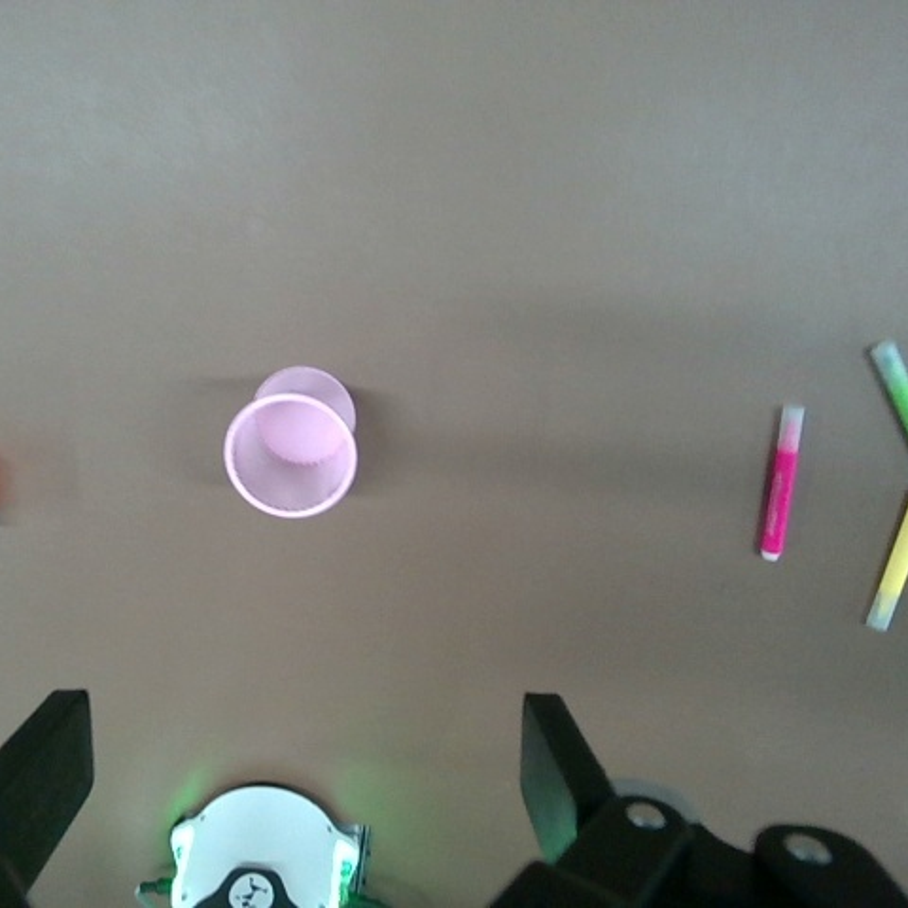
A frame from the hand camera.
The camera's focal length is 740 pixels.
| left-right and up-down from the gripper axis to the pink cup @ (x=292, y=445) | 4.0 cm left, 3.8 cm up |
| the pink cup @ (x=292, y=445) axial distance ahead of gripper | 43.3 cm |
